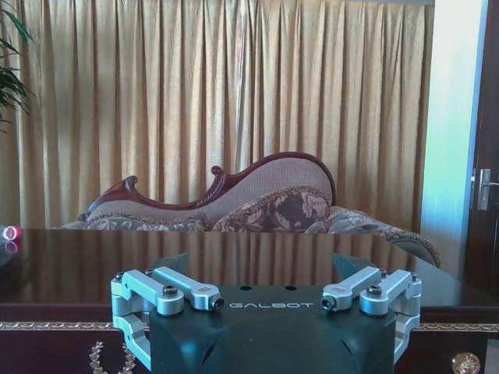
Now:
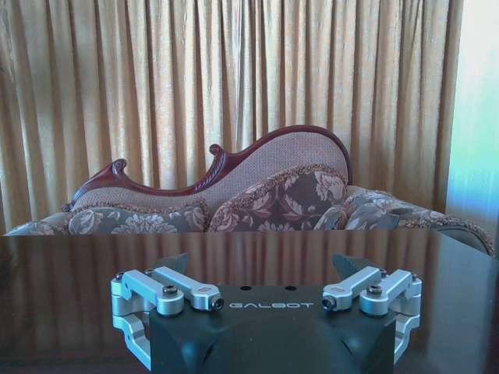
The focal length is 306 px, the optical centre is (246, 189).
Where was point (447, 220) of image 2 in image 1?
[402, 234]
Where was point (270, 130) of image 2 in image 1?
[265, 155]
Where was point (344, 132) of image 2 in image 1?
[332, 158]
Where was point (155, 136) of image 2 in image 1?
[162, 157]
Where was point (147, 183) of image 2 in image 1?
[153, 198]
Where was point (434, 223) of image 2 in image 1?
[392, 236]
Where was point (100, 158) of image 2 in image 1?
[111, 174]
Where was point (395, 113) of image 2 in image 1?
[378, 143]
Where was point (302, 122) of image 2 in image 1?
[294, 149]
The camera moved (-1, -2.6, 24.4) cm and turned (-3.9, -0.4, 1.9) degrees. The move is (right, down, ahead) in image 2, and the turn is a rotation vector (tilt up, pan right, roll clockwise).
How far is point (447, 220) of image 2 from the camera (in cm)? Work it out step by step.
Match in image 1: (402, 234)
Lens distortion: small
With the camera's turn undone = (402, 234) rotated by (3.9, 0.4, -1.9) degrees = (405, 208)
Parallax in x = 405 − 447 = -42 px
Pixels from centre = 405 − 246 = 159 px
Depth = (focal length × move right − pixels from centre × move ahead) ÷ parallax = (306 × (-1) − 159 × 24.4) ÷ (-42) = (-306 − 3879.6) ÷ (-42) = -4185.6 ÷ (-42) = 99.7 cm
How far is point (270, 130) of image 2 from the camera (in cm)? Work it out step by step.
Match in image 1: (265, 155)
Lens distortion: small
With the camera's turn undone = (265, 155) rotated by (3.9, 0.4, -1.9) degrees = (266, 133)
Parallax in x = 266 − 270 = -4 px, too small to triangulate
Depth by eye ≈ 233.1 cm
